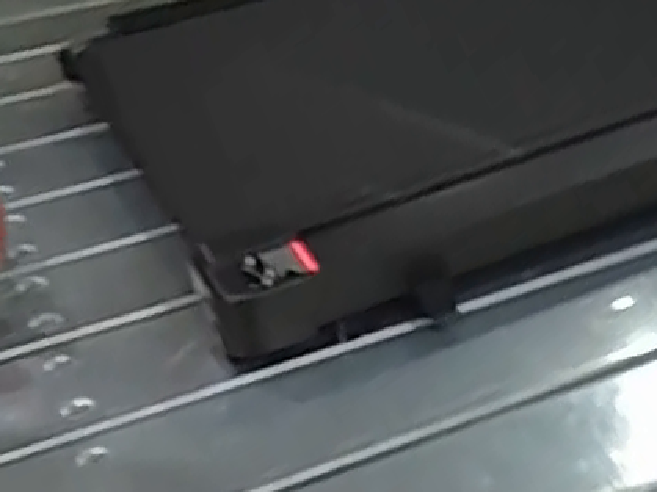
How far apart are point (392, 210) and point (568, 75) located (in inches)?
24.30

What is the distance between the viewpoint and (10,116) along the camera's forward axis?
3.675ft

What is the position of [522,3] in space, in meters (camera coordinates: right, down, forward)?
(0.232, -0.289, 1.306)

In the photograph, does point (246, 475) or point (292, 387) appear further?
point (292, 387)

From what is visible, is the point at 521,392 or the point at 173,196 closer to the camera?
the point at 521,392

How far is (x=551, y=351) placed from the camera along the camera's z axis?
768 mm

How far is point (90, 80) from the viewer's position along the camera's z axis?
1.076 meters

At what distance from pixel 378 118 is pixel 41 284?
1.688ft

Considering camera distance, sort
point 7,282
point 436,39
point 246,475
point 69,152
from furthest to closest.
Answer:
point 436,39 → point 69,152 → point 7,282 → point 246,475

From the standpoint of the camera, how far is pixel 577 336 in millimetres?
784

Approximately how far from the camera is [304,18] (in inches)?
46.55

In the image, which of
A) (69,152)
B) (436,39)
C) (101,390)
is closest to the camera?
(101,390)

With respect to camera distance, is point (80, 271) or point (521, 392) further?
point (80, 271)

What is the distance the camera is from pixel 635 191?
0.869 m

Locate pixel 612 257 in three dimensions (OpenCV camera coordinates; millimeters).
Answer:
(222, 9, 853)

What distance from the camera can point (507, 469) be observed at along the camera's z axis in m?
0.678

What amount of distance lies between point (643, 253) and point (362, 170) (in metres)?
0.452

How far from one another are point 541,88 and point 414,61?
180 millimetres

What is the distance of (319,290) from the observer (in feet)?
2.549

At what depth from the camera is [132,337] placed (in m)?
0.808

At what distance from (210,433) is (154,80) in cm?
48.9

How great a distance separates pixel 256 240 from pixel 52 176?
13.26 inches

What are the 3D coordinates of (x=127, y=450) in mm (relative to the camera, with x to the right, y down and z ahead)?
(-132, 134, 714)
